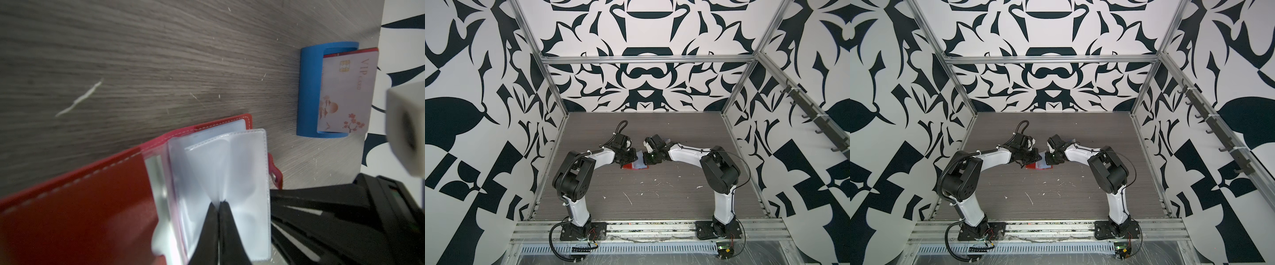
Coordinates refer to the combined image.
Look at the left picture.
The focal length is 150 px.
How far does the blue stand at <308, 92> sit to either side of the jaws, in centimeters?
Right by 11.7 cm.
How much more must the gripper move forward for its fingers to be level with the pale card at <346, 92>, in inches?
Approx. 4.4 in.
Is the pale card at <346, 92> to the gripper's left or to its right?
Right.
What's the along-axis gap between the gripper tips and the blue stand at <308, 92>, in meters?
Approx. 0.122 m.
